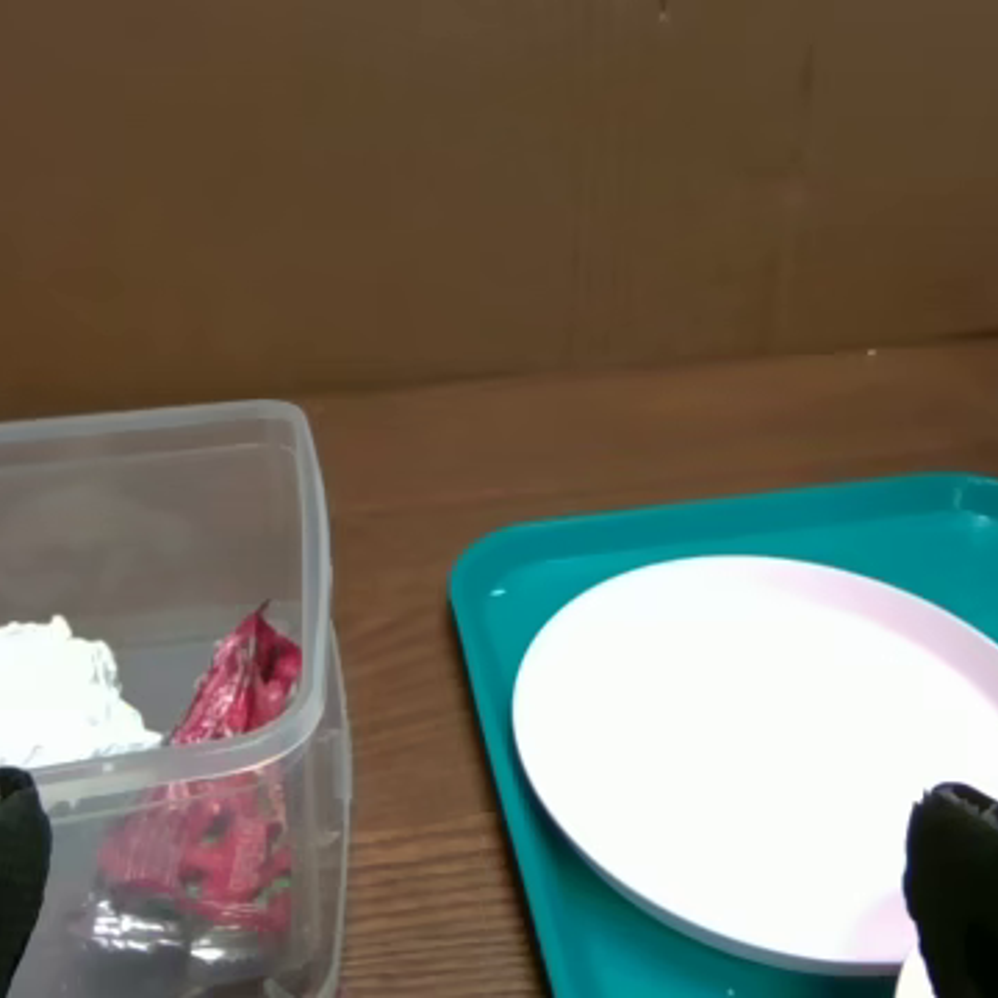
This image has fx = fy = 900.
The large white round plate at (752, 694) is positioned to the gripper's right.
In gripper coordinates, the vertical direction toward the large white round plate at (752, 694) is down.
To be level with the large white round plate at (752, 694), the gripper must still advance 203 millimeters.
